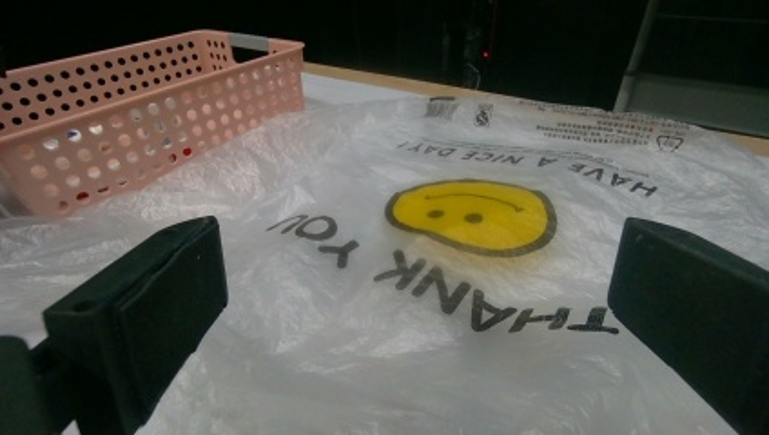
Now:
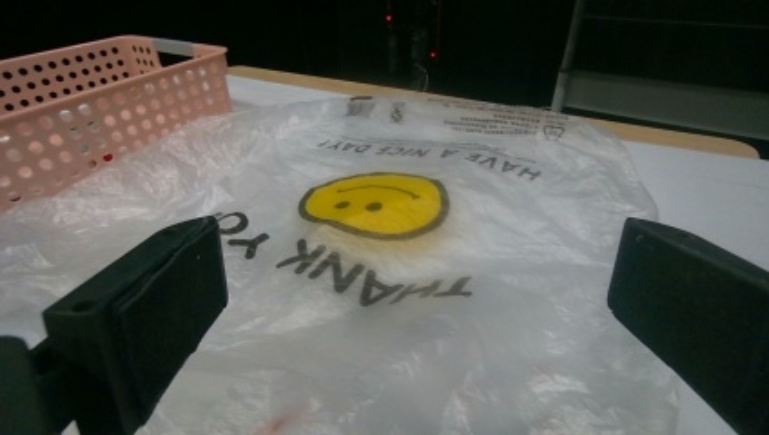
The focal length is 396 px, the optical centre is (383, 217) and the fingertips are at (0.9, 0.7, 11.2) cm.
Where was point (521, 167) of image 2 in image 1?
[633, 181]
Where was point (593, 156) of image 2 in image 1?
[723, 172]
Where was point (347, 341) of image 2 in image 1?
[467, 373]
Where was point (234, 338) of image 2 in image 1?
[340, 359]
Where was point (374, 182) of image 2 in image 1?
[466, 189]
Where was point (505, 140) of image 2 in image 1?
[609, 149]
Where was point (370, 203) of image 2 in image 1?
[469, 214]
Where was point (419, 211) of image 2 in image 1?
[525, 225]
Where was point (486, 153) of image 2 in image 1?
[591, 163]
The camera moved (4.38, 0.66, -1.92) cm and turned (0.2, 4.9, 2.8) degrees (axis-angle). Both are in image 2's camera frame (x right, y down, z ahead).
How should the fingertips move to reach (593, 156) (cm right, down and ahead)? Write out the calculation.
Match in image 1: (723, 172)
Lens distortion: small
With the camera's turn undone = (723, 172) rotated by (-0.2, -4.9, -2.8) degrees = (666, 162)
Parallax in x = 666 - 593 = 73 px
Pixels from centre = 666 - 383 = 283 px
Depth = (focal length × move right - pixels from centre × move ahead) / parallax = (396 × 4.38 - 283 × (-1.92)) / 73 = (1734.48 - (-543.36)) / 73 = 2277.84 / 73 = 31.2 cm
Right of the camera = (x - centre x) × depth / focal length = (593 - 383) × 31.2 / 396 = 16.5 cm
Down from the camera = (y - centre y) × depth / focal length = (156 - 217) × 31.2 / 396 = -4.8 cm
Offset = (right, down, depth) - fingertips = (16.5, -4.8, 31.2) - (0.9, 0.7, 11.2) = (15.6, -5.5, 20.0) cm
Would the fingertips close on that exact spot? no
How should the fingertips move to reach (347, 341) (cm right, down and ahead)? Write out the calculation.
Match in image 1: (467, 373)
Lens distortion: small
With the camera's turn undone = (467, 373) rotated by (-0.2, -4.9, -2.8) degrees = (440, 369)
Parallax in x = 440 - 347 = 93 px
Pixels from centre = 440 - 383 = 57 px
Depth = (focal length × move right - pixels from centre × move ahead) / parallax = (396 × 4.38 - 57 × (-1.92)) / 93 = (1734.48 - (-109.44)) / 93 = 1843.92 / 93 = 19.8 cm
Right of the camera = (x - centre x) × depth / focal length = (347 - 383) × 19.8 / 396 = -1.8 cm
Down from the camera = (y - centre y) × depth / focal length = (341 - 217) × 19.8 / 396 = 6.2 cm
Offset = (right, down, depth) - fingertips = (-1.8, 6.2, 19.8) - (0.9, 0.7, 11.2) = (-2.7, 5.5, 8.6) cm
Would the fingertips close on that exact spot? no
